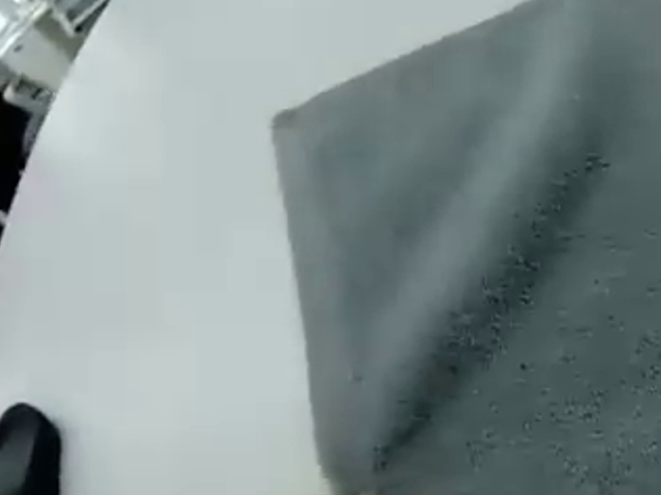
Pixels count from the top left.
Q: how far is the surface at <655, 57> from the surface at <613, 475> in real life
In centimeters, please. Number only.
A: 17.6
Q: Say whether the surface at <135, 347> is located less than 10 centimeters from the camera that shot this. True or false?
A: False
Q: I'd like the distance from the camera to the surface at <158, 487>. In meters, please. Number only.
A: 0.155
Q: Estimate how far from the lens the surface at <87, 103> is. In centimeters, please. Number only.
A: 43.6
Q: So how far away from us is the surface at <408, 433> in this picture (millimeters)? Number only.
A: 125
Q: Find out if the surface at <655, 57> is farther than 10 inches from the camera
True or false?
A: False
